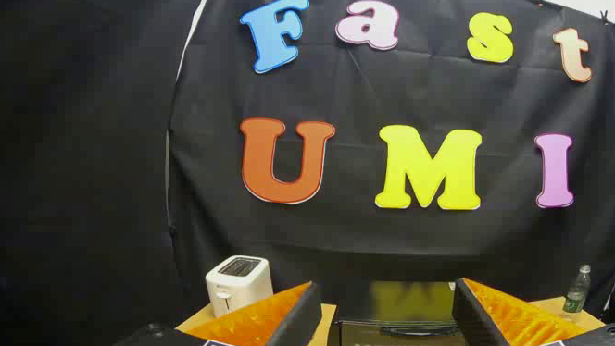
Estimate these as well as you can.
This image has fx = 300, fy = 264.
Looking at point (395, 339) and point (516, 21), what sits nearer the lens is point (395, 339).
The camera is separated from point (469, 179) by 32 inches.
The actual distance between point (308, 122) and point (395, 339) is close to 29 inches.
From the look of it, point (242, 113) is 38 inches from the camera.
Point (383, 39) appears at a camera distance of 35 inches.
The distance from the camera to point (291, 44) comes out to 38 inches.
